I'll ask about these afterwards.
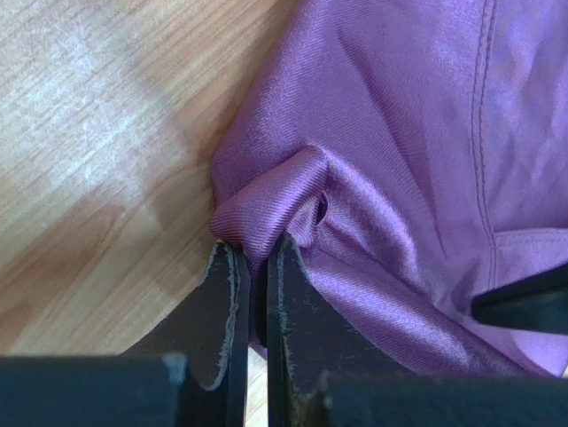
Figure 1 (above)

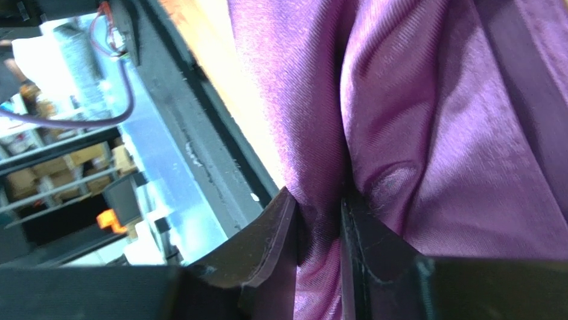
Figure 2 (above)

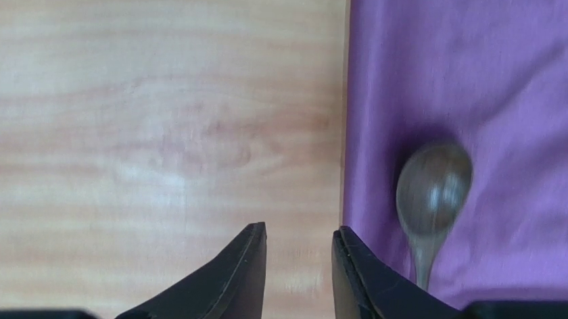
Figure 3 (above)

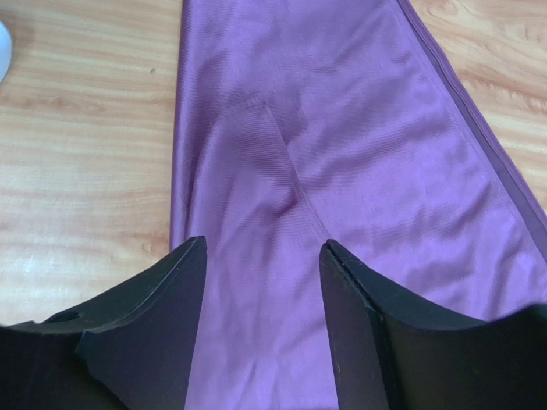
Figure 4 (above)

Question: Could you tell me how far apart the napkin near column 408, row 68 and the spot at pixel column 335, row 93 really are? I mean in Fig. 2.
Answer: Roughly 2.4 centimeters

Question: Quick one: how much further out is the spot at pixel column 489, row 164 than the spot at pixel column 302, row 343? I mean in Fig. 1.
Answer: Roughly 14.0 centimeters

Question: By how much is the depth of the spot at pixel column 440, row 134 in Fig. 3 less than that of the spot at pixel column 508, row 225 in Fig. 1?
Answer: 4.9 centimeters

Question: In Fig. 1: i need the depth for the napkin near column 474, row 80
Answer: Roughly 20.5 centimeters

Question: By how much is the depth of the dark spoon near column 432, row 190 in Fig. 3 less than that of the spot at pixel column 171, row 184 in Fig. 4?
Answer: 5.4 centimeters

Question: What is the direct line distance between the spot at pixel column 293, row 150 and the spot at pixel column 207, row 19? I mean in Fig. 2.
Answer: Roughly 13.9 centimeters

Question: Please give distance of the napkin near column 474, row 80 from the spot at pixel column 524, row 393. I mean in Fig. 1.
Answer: Roughly 18.9 centimeters

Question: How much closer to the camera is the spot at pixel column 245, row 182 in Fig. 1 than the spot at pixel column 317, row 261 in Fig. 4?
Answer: 12.1 centimeters

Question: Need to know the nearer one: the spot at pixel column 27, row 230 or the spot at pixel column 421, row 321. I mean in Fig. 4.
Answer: The spot at pixel column 421, row 321

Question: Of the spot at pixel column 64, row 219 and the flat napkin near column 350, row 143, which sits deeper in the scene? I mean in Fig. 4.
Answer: The flat napkin near column 350, row 143

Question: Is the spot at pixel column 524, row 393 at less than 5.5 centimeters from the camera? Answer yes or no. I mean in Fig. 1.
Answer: Yes

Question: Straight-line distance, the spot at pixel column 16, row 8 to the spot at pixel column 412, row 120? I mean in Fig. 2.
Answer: Roughly 39.2 centimeters

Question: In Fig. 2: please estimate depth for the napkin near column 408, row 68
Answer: Roughly 9.6 centimeters

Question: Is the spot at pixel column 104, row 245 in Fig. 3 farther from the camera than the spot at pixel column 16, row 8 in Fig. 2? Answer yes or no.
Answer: No

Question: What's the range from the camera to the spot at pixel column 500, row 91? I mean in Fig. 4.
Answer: Roughly 28.9 centimeters

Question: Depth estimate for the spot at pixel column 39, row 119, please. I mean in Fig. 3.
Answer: Roughly 19.8 centimeters

